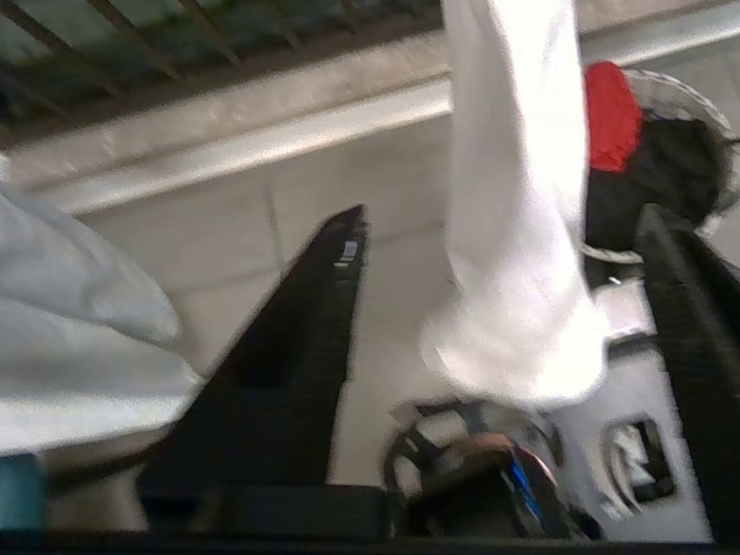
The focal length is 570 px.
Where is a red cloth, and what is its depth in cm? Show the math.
Location: (614, 115)
Endpoints: (611, 62), (617, 172)
Span in pixels = √((617 − 611)² + (172 − 62)²) = 110 px
True span ≈ 19.1 cm
Depth = focal length × true span / span in pixels = 570 × 19.1 / 110 = 99.0 cm
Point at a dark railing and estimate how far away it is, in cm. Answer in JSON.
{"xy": [73, 23], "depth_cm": 100.6}
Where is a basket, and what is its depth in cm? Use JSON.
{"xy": [668, 100], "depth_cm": 104.7}
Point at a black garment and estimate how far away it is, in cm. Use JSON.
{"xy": [673, 172], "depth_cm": 99.8}
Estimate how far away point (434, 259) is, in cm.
133.8
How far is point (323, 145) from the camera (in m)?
1.405
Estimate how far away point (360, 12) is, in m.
1.148
